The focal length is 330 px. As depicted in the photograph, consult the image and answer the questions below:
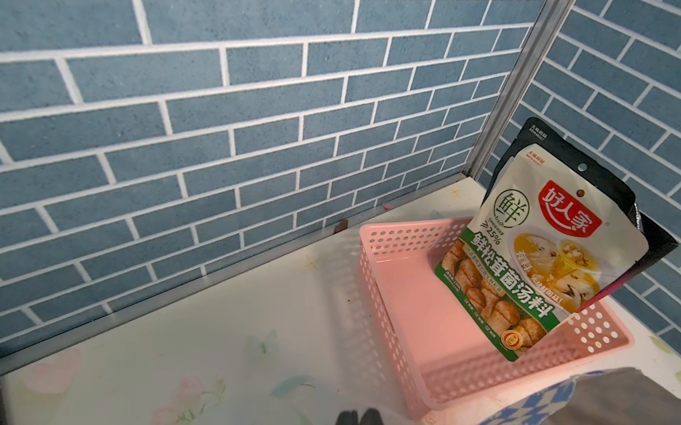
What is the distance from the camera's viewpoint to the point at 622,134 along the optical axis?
1.768 ft

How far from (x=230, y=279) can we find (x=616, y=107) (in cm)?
68.4

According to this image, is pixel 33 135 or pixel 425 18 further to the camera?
pixel 425 18

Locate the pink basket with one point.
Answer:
(407,320)

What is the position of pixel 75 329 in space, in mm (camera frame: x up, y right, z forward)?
(-138, -330, 422)

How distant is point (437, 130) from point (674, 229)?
0.424 metres

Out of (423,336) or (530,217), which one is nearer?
(530,217)

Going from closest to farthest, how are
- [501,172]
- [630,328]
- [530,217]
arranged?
1. [530,217]
2. [501,172]
3. [630,328]

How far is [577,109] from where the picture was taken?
0.586 meters

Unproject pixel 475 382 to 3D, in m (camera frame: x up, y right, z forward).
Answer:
(-0.225, 0.190, 0.440)

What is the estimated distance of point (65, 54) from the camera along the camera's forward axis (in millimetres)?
255

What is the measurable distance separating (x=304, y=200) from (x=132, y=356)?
0.289 metres

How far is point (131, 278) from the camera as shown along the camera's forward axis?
0.424 meters

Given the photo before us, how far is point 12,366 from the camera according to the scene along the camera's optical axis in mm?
388

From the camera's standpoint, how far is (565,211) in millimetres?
374

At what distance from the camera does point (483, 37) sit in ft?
1.696

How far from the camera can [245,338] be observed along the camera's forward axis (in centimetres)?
43.9

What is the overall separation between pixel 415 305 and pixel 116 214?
1.335ft
